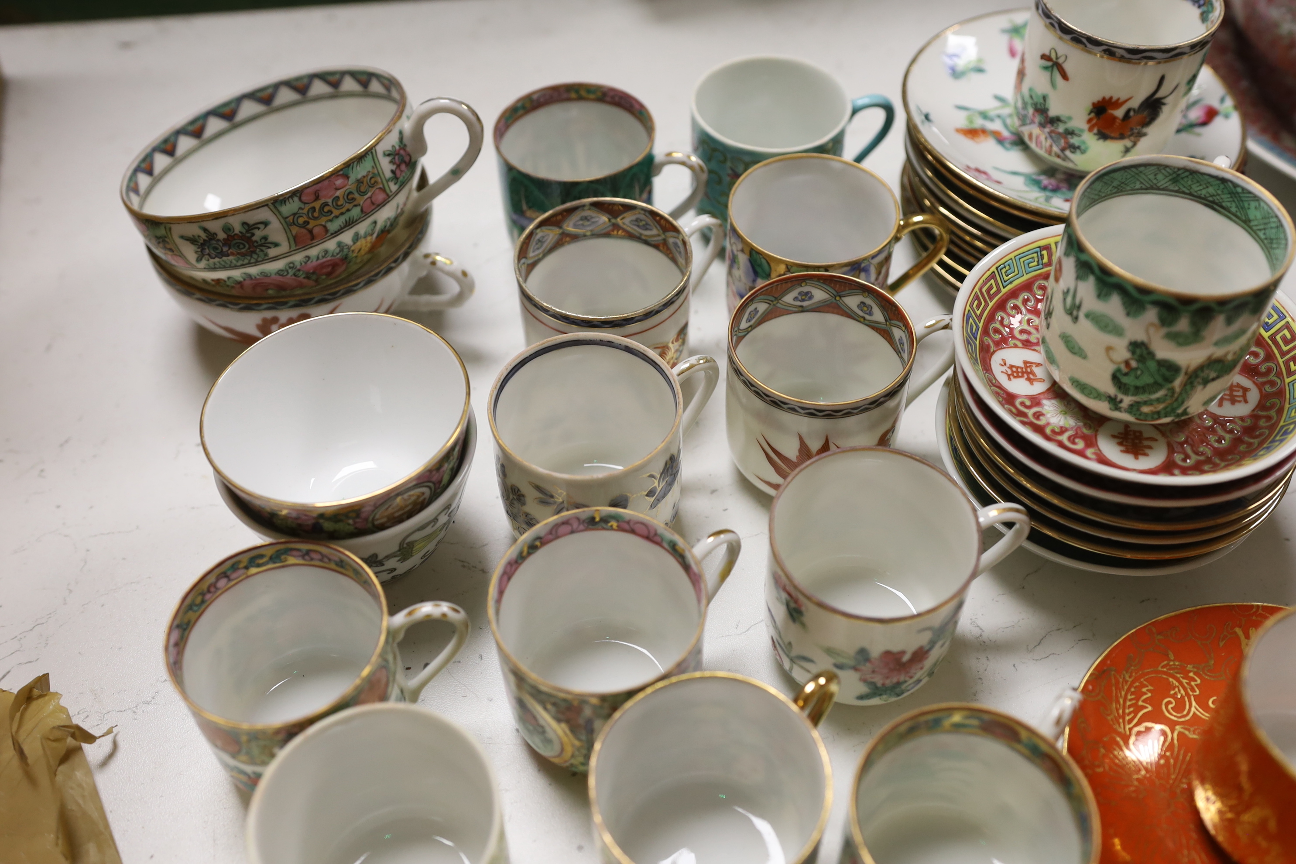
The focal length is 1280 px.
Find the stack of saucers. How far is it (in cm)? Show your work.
Position in the image: (992, 146)
Edge pixels: (906, 152), (1240, 118)
Size in the image = sqrt((1240 - 906)^2 + (152 - 118)^2) = 336 px
Real size ≈ 11.0 cm
Depth = focal length * real size / size in the image = 1280 * 11.0 / 336 = 41.9 cm
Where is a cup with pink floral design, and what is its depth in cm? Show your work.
Position in the image: (874, 569)
Edge pixels: (806, 680), (930, 465)
Size in the image = sqrt((930 - 806)^2 + (680 - 465)^2) = 248 px
Real size ≈ 6.6 cm
Depth = focal length * real size / size in the image = 1280 * 6.6 / 248 = 34.1 cm
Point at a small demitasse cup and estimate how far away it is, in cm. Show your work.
Position in the image: (290, 646)
Edge pixels: (171, 683), (459, 608)
Size in the image = sqrt((459 - 171)^2 + (683 - 608)^2) = 298 px
Real size ≈ 7.6 cm
Depth = focal length * real size / size in the image = 1280 * 7.6 / 298 = 32.6 cm
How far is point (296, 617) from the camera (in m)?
0.339
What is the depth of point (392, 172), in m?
0.401
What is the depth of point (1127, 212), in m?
0.349
